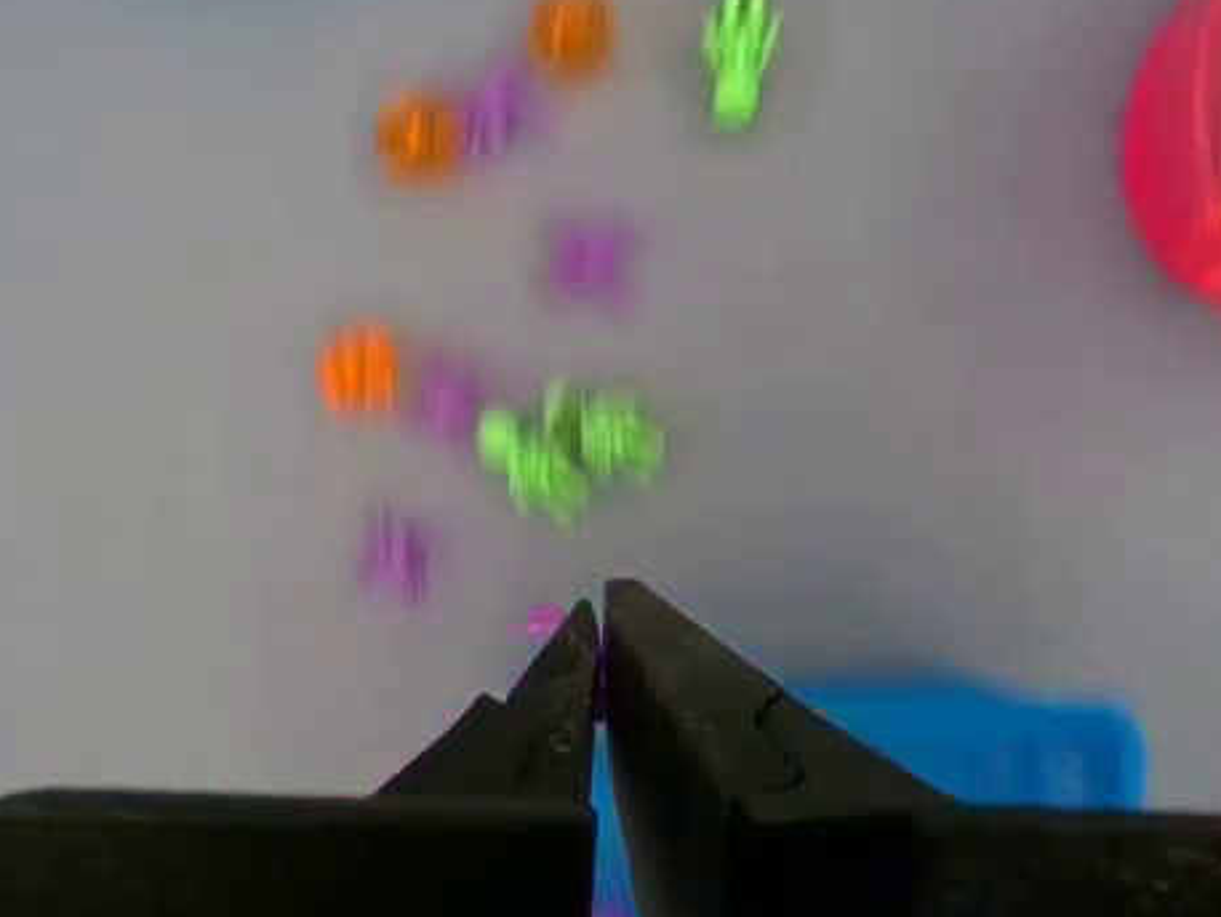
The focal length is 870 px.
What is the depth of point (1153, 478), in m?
0.232
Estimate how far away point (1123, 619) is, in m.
0.237
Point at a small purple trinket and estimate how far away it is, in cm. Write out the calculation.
Position in the image: (393, 555)
Edge pixels: (389, 590), (408, 518)
Span in the image = √((408 − 389)² + (590 − 518)²) = 74 px
True span ≈ 2.2 cm
Depth = focal length × true span ÷ span in the image = 870 × 2.2 ÷ 74 = 25.9 cm
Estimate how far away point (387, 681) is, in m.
0.261
